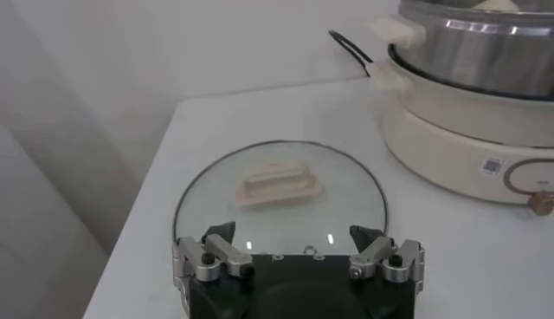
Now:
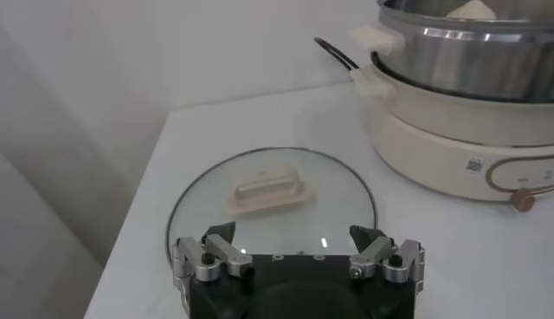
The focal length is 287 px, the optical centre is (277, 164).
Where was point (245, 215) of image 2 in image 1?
[254, 207]
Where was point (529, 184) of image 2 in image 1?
[549, 187]
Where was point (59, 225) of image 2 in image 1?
[67, 211]
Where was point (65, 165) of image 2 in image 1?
[75, 151]
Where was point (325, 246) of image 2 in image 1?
[332, 243]
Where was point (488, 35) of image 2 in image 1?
[515, 28]
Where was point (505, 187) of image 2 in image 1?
[524, 189]
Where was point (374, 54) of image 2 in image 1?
[391, 47]
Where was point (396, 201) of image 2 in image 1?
[408, 199]
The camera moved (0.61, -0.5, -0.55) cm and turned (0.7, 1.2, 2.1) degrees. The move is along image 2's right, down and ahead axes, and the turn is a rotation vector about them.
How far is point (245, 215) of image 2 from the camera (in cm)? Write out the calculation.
Match in image 1: (254, 207)
Lens distortion: small
Without the rotation = (254, 207) rotated by (-0.7, -1.2, -2.1) degrees = (250, 212)
Shift in x = 250 - 245 = 5 px, too small to triangulate
Depth by eye ≈ 37.9 cm
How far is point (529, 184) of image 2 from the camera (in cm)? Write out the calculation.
Match in image 1: (549, 187)
Lens distortion: small
Without the rotation = (549, 187) rotated by (-0.7, -1.2, -2.1) degrees = (539, 180)
Shift in x = 539 - 529 = 10 px
Pixels from centre = 539 - 277 = 262 px
Depth = (focal length × move right - pixels from centre × move ahead) / shift = (287 × 0.61 - 262 × (-0.55)) / 10 = (175.07 - (-144.1)) / 10 = 319.17 / 10 = 31.9 cm
